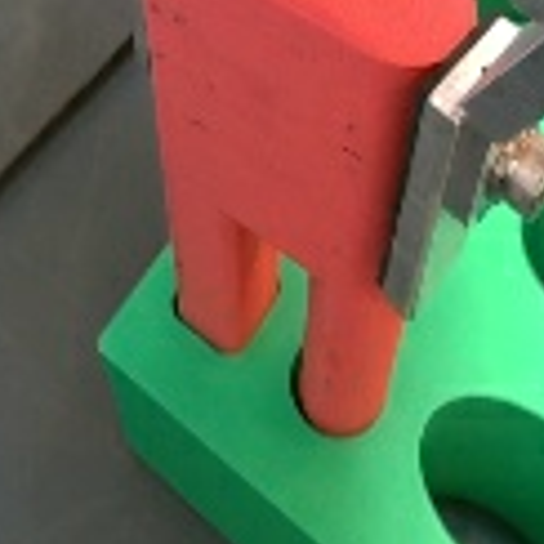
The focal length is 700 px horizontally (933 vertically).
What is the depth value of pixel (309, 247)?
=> 15.5 centimetres.
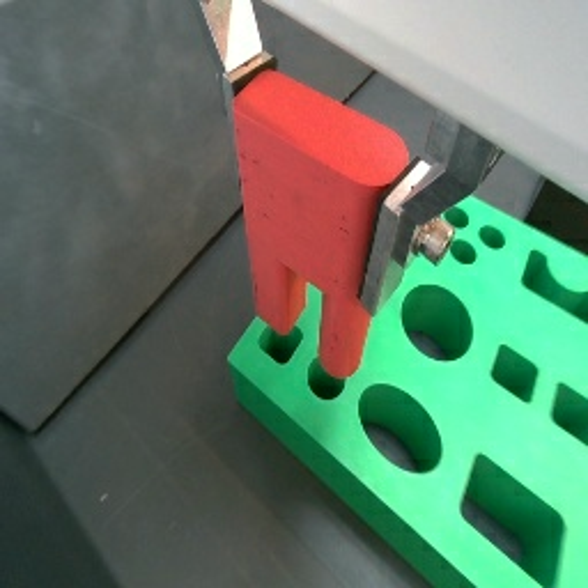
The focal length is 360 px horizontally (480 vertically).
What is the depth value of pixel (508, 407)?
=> 23.9 centimetres.
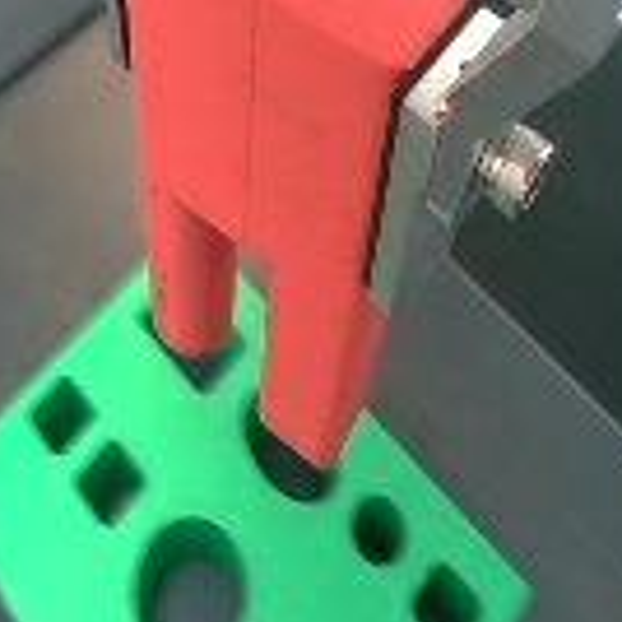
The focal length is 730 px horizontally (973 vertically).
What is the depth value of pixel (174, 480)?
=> 35.7 centimetres.
